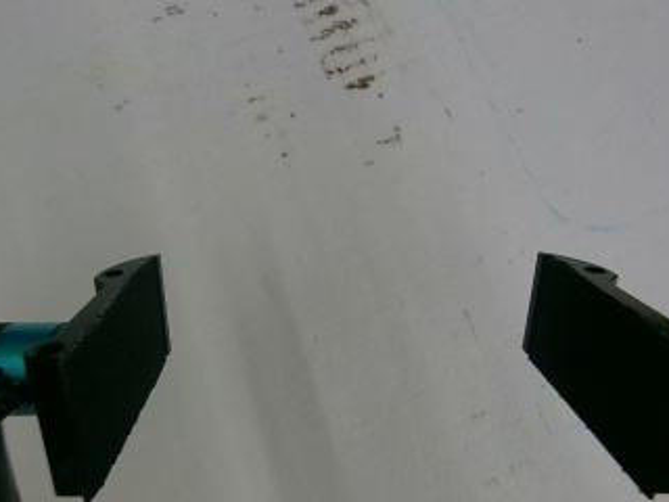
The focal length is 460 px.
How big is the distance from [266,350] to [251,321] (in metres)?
0.014

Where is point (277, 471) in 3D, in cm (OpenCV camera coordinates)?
(-2.4, 9.2, 18.8)

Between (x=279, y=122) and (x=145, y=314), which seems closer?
(x=145, y=314)

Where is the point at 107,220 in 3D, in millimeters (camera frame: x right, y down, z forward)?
(-103, -14, 198)

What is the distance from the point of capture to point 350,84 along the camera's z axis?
0.233m

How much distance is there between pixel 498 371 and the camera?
8.38 inches

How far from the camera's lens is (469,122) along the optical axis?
24.0 centimetres

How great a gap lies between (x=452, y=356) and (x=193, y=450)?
120 mm

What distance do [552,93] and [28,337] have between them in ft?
0.872

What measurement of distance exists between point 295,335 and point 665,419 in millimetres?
146

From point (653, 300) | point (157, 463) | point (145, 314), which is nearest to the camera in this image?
point (145, 314)

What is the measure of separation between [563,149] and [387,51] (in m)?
0.105

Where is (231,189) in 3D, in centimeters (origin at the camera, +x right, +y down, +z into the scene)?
(-4.9, -2.9, 21.1)

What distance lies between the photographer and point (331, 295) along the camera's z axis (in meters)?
0.208

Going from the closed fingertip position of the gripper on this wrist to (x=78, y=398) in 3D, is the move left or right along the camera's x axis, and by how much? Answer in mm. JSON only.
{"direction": "left", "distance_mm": 36}

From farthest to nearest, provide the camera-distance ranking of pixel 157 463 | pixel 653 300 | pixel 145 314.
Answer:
pixel 653 300 → pixel 157 463 → pixel 145 314

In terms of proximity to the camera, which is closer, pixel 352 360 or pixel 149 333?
pixel 149 333

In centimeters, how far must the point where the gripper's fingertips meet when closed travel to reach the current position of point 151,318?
4.4

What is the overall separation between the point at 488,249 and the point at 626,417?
15.1cm

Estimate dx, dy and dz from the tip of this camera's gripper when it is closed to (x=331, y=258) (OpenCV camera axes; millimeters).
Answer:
(-2, -3, 99)

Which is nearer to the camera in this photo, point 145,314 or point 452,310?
point 145,314

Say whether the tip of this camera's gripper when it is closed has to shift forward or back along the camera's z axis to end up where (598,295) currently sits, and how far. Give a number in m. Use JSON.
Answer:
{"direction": "back", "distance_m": 0.028}

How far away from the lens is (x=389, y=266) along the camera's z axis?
0.707 feet

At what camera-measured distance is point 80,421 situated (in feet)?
0.204

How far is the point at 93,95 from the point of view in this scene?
8.28 inches

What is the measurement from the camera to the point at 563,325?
9.5 cm

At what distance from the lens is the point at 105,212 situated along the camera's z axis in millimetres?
199
